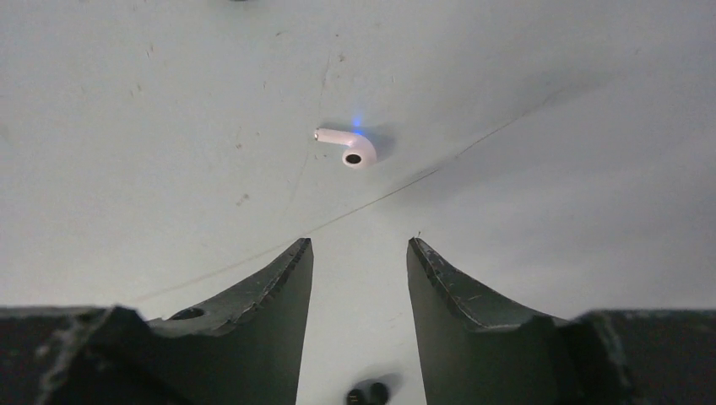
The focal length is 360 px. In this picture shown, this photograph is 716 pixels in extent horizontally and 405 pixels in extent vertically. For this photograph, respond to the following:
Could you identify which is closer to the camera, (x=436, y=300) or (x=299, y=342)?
(x=436, y=300)

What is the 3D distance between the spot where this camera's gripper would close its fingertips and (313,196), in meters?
0.047

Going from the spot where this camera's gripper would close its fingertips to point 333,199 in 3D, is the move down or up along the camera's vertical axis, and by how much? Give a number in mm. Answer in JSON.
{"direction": "up", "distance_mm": 20}

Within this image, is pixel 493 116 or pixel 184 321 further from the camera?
pixel 493 116

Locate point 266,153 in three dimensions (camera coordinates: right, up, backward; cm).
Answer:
(-4.6, 2.5, -17.7)

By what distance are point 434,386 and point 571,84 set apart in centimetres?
16.8

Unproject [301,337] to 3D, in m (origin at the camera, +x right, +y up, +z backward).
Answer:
(-0.020, -0.045, -0.123)

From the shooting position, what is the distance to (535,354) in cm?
4.8

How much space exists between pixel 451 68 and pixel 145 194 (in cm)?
16.1

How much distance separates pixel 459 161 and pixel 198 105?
0.430 ft

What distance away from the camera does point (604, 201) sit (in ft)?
0.669

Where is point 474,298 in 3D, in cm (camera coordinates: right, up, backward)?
(2.7, -2.2, -8.5)

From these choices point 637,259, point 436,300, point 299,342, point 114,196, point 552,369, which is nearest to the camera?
point 552,369

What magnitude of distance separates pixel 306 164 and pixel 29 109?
4.93 inches

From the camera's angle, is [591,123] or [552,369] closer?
[552,369]

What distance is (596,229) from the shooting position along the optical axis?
20.7cm

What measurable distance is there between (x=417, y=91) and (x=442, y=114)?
17 millimetres

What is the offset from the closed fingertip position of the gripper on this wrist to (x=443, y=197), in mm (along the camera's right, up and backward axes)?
(44, 20, -43)

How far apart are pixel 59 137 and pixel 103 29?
0.175ft

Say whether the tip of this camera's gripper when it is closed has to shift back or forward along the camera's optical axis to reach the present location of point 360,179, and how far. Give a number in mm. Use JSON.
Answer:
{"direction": "forward", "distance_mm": 36}

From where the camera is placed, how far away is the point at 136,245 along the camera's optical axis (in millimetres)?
180

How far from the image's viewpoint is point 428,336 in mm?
105

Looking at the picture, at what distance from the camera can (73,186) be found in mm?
170

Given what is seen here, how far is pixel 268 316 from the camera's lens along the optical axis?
0.079 m

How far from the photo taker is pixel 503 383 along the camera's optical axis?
0.188ft

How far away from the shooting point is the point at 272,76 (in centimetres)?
17.0

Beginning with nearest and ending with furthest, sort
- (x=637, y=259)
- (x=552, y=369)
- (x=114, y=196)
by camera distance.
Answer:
1. (x=552, y=369)
2. (x=114, y=196)
3. (x=637, y=259)
